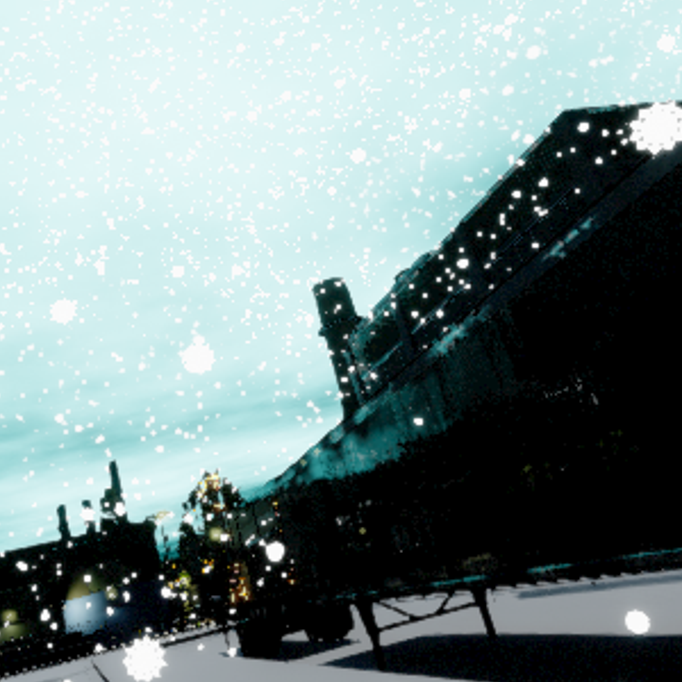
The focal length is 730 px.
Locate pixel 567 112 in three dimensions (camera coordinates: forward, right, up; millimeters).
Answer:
(28485, 8097, 8514)

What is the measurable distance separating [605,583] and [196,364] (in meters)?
15.1

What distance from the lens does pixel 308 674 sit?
1095 centimetres

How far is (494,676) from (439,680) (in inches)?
111

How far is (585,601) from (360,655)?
15.6 feet

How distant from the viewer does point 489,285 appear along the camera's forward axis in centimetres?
3453

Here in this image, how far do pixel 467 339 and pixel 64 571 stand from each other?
7165 centimetres

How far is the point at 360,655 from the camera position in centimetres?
1621

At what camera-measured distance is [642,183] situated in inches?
231

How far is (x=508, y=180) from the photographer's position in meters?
32.3

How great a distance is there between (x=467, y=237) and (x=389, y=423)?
84.3 ft

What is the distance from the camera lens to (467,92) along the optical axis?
894cm

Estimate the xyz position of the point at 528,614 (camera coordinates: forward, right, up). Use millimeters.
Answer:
(16546, 3797, -5813)

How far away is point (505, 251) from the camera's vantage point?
33353mm

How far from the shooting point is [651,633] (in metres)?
10.9

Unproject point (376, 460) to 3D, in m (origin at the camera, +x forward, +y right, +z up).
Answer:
(11.45, 0.44, -1.83)

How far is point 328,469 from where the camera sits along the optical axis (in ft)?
44.5

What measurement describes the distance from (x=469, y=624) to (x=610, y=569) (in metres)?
11.4
